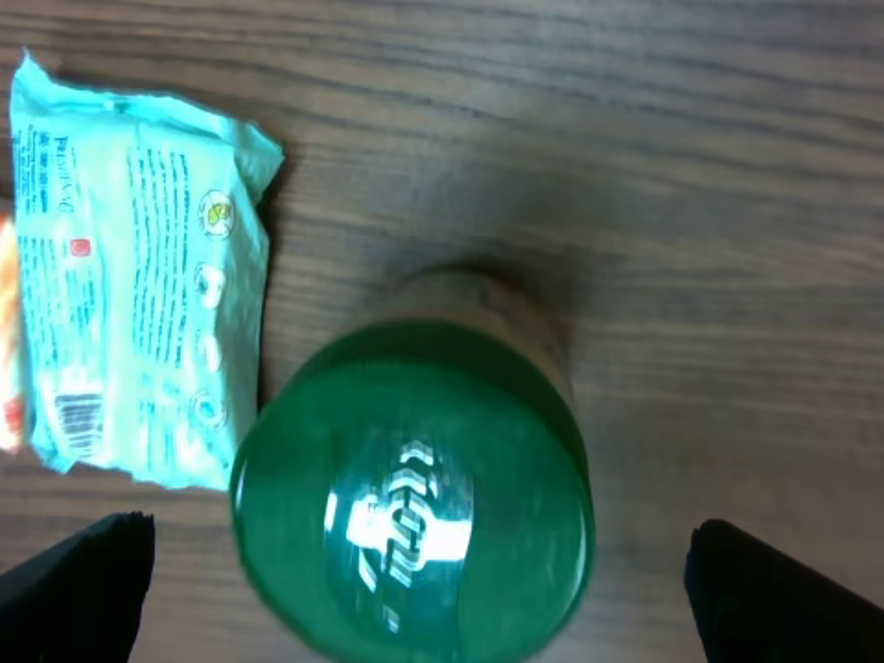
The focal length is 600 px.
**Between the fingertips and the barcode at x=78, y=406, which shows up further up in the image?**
The barcode at x=78, y=406

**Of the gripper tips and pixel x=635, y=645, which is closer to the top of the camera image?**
The gripper tips

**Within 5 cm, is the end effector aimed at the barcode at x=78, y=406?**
No

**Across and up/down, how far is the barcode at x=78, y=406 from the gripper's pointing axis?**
Left 10.6 cm, down 2.6 cm

